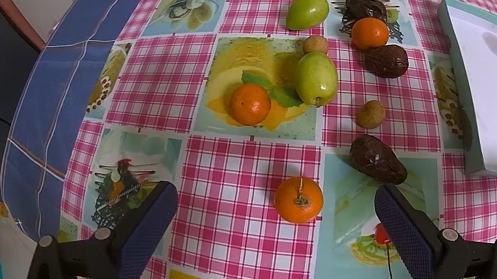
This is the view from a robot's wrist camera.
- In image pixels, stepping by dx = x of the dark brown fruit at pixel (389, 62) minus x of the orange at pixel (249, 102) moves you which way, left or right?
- Right
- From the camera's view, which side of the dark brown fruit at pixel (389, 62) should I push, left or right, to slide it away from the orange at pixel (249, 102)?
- Left
